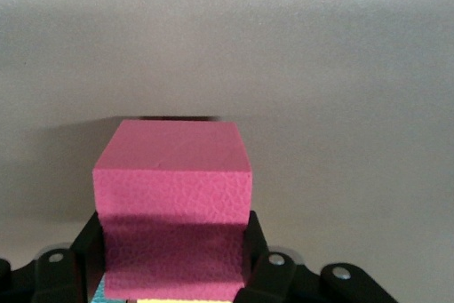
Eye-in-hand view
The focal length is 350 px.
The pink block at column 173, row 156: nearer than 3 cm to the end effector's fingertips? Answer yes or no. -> no
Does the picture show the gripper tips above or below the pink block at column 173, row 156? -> below
